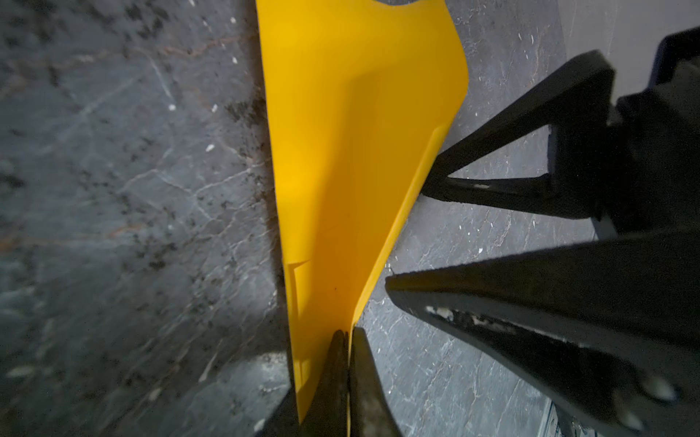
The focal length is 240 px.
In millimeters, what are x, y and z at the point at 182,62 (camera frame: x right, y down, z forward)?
(-49, -39, 71)

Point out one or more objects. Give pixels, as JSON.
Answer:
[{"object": "paper", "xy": [341, 169]}]

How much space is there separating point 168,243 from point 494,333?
0.10 meters

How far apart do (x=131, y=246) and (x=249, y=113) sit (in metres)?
0.05

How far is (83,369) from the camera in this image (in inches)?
2.19

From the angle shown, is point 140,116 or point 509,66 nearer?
point 140,116

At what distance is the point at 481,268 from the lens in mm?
66

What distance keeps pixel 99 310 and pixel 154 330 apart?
0.041 feet

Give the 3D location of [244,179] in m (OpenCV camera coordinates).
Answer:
(-0.034, -0.008, 0.079)

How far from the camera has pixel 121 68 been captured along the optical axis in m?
0.06

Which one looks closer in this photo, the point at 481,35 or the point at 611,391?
the point at 611,391

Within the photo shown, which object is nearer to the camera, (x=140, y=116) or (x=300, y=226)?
(x=140, y=116)

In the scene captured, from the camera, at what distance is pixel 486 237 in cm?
18.4

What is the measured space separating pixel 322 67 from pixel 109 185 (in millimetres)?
74

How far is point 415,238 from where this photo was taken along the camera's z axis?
0.13m

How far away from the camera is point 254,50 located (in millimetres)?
83

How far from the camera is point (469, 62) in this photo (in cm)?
18.4

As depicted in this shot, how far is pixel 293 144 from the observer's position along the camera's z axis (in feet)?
0.29
